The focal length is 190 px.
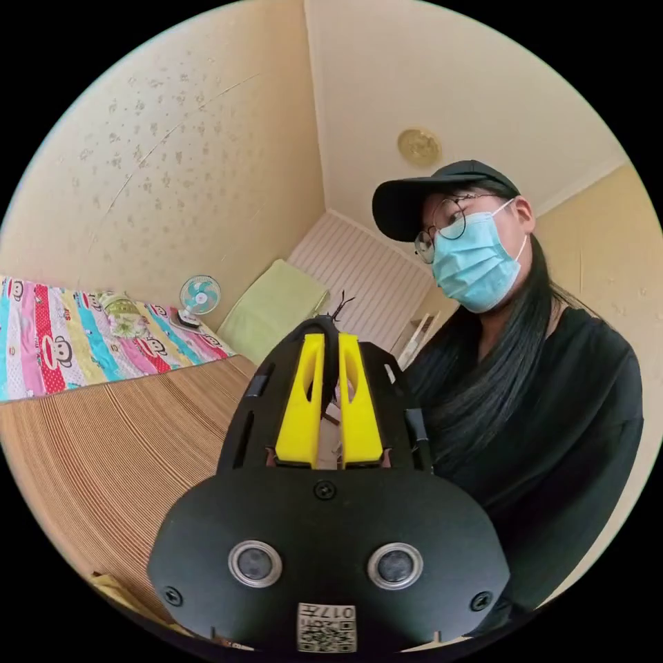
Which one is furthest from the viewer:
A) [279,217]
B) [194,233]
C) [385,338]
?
[385,338]

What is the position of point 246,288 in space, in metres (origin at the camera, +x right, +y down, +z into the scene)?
(-1.175, -0.690, 2.391)

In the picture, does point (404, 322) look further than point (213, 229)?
Yes

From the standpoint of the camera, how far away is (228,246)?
5.343 feet

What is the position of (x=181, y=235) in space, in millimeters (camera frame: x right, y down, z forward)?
(-1169, -798, 1069)

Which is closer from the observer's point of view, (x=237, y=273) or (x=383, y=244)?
(x=237, y=273)

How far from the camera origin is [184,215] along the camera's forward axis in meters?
0.973

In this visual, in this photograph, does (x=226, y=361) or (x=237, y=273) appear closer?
(x=226, y=361)

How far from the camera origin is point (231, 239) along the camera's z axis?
1.597 meters

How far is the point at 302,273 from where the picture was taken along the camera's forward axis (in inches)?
101.33

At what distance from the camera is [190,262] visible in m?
1.328

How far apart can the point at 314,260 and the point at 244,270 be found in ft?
3.713

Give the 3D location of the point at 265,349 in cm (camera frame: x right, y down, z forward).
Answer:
(-87.3, 11.8, 235.8)

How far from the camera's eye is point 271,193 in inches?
62.27

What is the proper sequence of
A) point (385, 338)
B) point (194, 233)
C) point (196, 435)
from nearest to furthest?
point (196, 435)
point (194, 233)
point (385, 338)

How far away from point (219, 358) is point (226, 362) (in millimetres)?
70

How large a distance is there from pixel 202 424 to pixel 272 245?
223.0 centimetres

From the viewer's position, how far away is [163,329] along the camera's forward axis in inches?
42.01

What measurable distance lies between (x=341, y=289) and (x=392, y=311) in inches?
33.35

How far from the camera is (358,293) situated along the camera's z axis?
285.0 centimetres

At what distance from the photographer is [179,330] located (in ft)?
4.005

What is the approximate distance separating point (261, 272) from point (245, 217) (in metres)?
0.939

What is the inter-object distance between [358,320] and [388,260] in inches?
44.04
